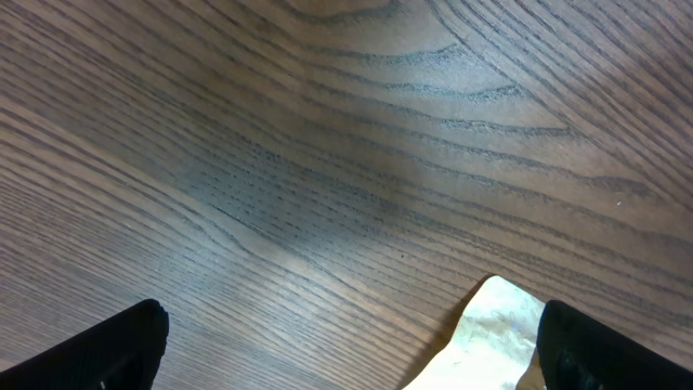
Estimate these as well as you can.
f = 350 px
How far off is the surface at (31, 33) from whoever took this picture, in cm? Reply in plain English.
Around 14.7 cm.
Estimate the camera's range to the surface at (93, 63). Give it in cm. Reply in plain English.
Close to 15.1 cm.
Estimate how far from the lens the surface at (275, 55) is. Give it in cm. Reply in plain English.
About 15.0 cm from the camera.
